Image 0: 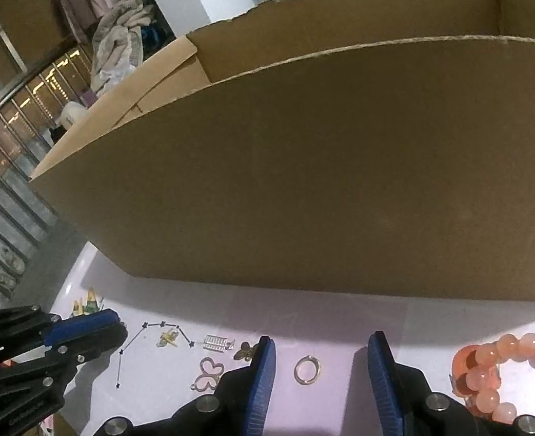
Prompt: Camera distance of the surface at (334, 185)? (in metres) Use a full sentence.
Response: By my estimate, the surface at (334, 185) is 0.087 metres from the camera.

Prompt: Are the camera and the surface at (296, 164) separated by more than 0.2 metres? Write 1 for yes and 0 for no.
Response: 0

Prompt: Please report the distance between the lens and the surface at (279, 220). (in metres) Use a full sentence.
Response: In this image, the depth of the surface at (279, 220) is roughly 0.110 metres.

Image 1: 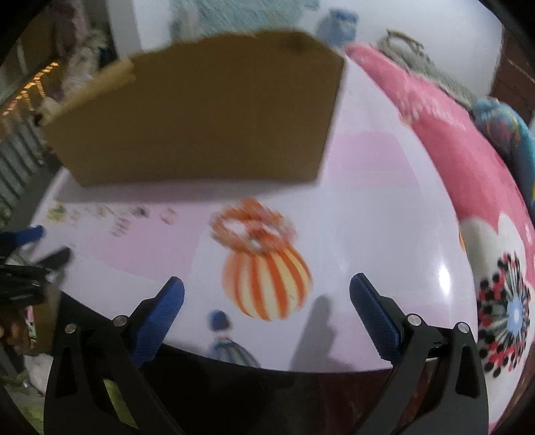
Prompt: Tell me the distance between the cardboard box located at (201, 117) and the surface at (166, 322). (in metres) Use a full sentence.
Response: The vector from the cardboard box located at (201, 117) to the surface at (166, 322) has a length of 0.127 metres.

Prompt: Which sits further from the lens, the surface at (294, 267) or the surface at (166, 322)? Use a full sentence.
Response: Between the surface at (166, 322) and the surface at (294, 267), the greater distance from the camera belongs to the surface at (294, 267).

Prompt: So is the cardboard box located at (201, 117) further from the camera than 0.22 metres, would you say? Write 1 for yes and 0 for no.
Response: 0

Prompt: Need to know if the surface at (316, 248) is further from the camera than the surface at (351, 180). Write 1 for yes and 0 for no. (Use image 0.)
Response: 1

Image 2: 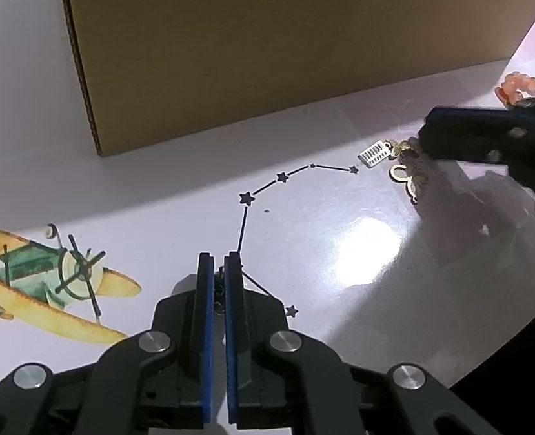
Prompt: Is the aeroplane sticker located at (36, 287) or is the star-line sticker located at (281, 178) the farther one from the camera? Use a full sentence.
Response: Of the aeroplane sticker located at (36, 287) and the star-line sticker located at (281, 178), the more distant from the viewpoint is the star-line sticker.

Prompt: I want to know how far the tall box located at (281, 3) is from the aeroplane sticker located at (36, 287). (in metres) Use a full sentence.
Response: The real-world distance between the tall box located at (281, 3) and the aeroplane sticker located at (36, 287) is approximately 0.126 metres.

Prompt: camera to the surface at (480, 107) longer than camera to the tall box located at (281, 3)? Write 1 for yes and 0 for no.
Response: 1

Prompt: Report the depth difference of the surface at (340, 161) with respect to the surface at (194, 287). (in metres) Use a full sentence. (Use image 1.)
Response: The range offset of the surface at (340, 161) beyond the surface at (194, 287) is 0.058 metres.

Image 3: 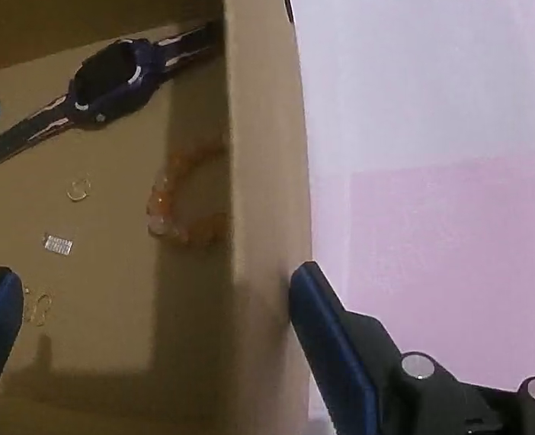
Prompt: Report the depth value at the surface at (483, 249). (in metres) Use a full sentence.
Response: Measured from the camera, the surface at (483, 249) is 0.179 metres away.

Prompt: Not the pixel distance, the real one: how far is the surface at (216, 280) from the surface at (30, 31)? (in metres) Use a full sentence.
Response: The vector from the surface at (216, 280) to the surface at (30, 31) has a length of 0.183 metres.

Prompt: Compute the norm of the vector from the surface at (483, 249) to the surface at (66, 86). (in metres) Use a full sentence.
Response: Measured in 3D, the distance from the surface at (483, 249) to the surface at (66, 86) is 0.232 metres.

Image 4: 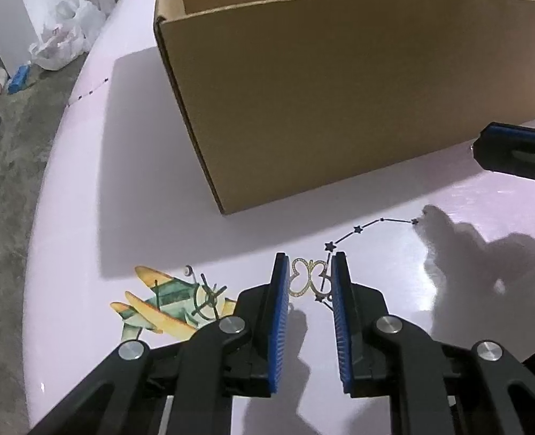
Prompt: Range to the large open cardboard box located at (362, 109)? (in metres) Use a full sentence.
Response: The distance between the lens and the large open cardboard box located at (362, 109) is 0.134 metres.

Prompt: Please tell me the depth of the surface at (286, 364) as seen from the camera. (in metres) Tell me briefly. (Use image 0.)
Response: The surface at (286, 364) is at a depth of 0.134 metres.

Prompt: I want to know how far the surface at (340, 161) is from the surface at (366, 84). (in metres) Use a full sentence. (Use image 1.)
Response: The surface at (340, 161) and the surface at (366, 84) sit about 0.273 metres from each other.

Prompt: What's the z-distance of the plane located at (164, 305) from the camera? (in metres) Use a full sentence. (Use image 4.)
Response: Looking through the camera, the plane located at (164, 305) is about 0.157 metres away.

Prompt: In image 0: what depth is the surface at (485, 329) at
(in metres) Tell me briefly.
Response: The depth of the surface at (485, 329) is 0.102 metres.

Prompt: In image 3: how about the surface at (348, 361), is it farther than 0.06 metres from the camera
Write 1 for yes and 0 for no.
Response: 1

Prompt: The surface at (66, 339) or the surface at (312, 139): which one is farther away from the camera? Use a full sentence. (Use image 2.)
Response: Of the surface at (66, 339) and the surface at (312, 139), the one farther from the camera is the surface at (312, 139).

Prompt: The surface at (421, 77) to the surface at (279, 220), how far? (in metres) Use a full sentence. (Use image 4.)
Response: The surface at (421, 77) and the surface at (279, 220) sit about 0.101 metres from each other.

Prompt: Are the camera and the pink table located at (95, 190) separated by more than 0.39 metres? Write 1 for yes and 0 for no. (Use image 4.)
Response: 0

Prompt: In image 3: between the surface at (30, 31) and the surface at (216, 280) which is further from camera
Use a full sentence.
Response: From the camera's viewpoint, the farther of the surface at (30, 31) and the surface at (216, 280) is the surface at (30, 31).

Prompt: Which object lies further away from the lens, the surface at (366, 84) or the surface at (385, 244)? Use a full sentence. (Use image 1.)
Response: For the surface at (366, 84) versus the surface at (385, 244), the deeper object is the surface at (366, 84).

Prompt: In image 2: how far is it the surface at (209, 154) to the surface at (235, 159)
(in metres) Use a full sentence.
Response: distance from the surface at (209, 154) to the surface at (235, 159) is roughly 0.011 metres

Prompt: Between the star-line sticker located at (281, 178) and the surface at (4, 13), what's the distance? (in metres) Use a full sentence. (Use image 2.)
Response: Measured in 3D, the distance from the star-line sticker located at (281, 178) to the surface at (4, 13) is 0.192 metres.

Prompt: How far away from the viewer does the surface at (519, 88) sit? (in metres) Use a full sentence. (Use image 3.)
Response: The surface at (519, 88) has a depth from the camera of 0.188 metres.

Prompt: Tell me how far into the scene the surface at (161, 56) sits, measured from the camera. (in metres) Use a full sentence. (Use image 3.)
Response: Seen from the camera, the surface at (161, 56) lies at a depth of 0.225 metres.

